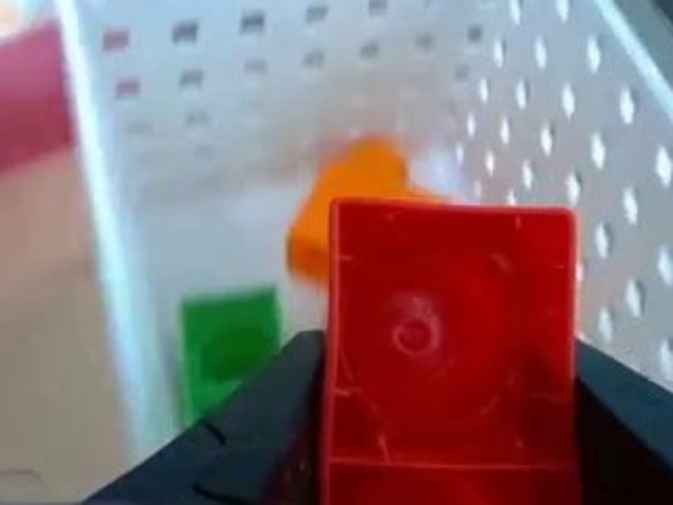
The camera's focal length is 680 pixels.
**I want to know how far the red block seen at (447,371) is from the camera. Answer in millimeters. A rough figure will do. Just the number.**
84

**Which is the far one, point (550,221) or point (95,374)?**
point (95,374)

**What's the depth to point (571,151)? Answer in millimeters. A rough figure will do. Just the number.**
215

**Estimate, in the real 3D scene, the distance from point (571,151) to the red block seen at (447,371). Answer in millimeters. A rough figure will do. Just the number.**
152

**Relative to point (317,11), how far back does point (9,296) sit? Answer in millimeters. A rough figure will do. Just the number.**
53

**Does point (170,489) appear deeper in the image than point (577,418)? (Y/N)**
N

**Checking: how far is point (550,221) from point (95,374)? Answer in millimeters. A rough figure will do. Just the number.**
202

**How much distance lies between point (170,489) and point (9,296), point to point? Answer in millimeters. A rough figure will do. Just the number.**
226

